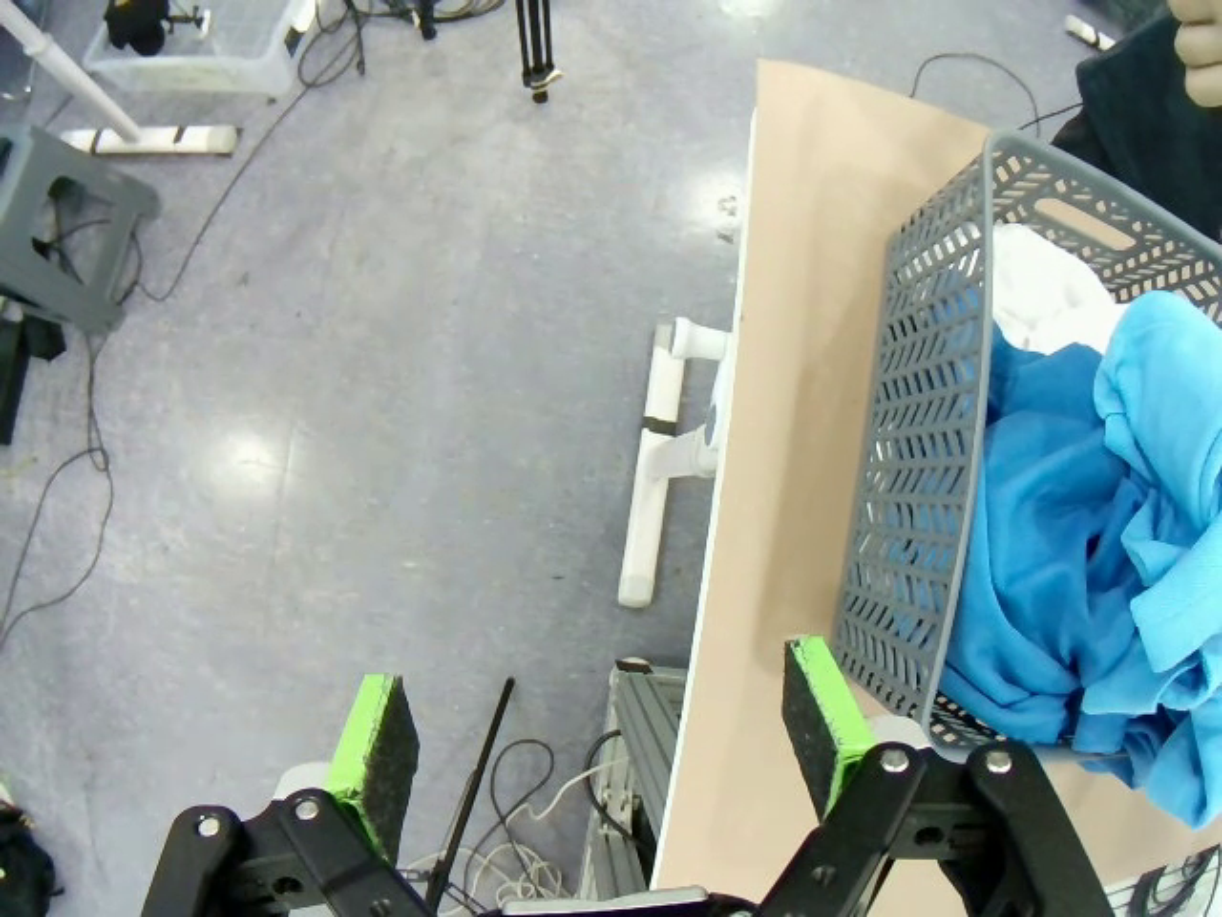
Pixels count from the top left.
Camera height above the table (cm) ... 37.8
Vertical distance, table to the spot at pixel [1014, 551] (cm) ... 13.7
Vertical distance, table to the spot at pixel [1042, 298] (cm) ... 6.0
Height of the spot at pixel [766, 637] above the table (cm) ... 0.0
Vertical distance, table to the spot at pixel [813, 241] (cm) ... 0.0
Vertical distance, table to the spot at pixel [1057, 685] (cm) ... 14.8
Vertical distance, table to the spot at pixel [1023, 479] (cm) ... 13.3
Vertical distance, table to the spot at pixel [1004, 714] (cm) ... 12.7
